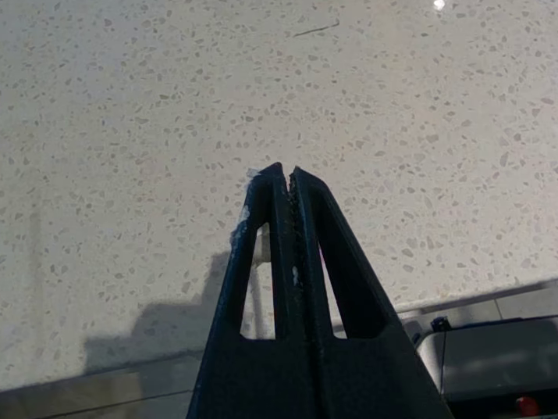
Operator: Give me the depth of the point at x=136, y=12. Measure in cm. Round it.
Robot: 28 cm
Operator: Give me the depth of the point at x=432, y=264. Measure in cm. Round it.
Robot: 23 cm
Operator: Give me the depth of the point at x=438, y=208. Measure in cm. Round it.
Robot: 24 cm
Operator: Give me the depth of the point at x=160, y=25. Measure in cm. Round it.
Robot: 28 cm
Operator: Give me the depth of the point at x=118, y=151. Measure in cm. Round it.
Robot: 25 cm
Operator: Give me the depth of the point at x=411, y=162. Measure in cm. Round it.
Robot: 25 cm
